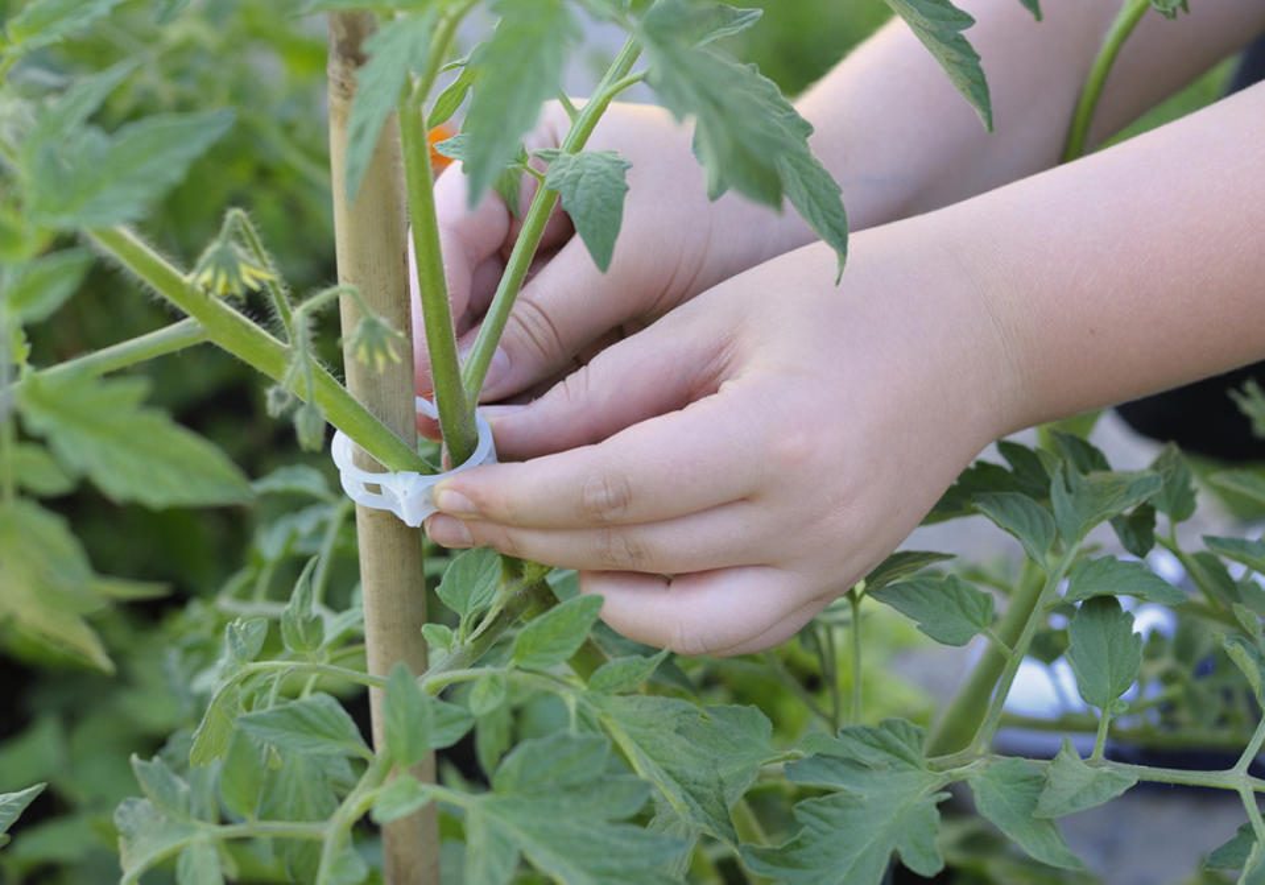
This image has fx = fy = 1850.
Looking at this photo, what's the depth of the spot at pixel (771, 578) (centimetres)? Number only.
42.6
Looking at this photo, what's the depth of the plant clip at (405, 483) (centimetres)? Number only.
39.0
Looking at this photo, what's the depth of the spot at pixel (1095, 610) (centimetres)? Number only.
41.3
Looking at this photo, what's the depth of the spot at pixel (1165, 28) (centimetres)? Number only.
58.1
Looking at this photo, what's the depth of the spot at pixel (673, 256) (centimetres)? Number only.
47.5
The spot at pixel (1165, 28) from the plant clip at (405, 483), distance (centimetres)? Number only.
31.9
